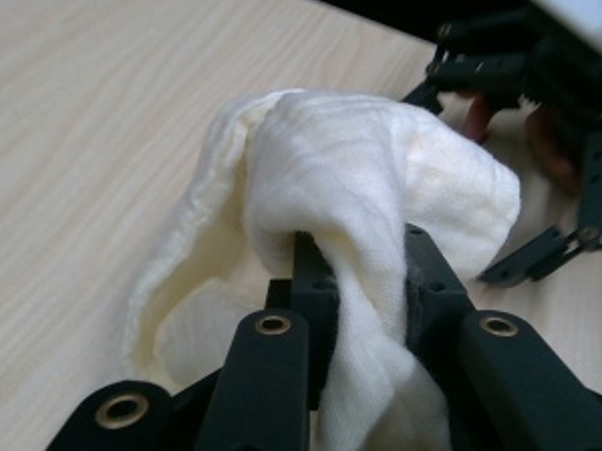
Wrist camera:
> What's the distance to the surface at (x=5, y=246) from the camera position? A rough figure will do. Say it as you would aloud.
Eight inches
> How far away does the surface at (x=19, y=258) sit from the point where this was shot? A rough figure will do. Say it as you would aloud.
Eight inches
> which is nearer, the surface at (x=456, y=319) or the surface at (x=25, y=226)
The surface at (x=456, y=319)
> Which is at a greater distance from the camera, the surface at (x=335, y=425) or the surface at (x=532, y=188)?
The surface at (x=532, y=188)
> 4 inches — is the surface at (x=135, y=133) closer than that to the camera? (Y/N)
N
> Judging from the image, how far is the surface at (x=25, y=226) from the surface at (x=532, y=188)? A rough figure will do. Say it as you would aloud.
Ten inches
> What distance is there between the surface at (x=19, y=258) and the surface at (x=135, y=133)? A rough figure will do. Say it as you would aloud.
Three inches
